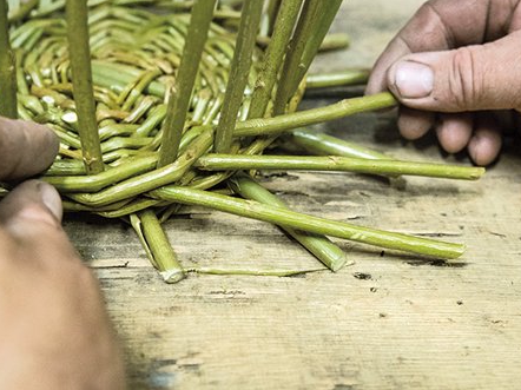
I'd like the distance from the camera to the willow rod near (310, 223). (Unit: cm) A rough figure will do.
About 39 centimetres from the camera.

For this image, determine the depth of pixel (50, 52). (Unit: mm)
Around 465 millimetres.

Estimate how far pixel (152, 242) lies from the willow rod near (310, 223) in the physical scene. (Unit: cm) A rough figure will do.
About 5 centimetres apart.

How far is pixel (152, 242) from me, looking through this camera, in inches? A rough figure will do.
The depth is 15 inches.

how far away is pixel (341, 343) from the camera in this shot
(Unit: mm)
That's 368 millimetres.

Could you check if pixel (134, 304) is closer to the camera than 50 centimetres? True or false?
true

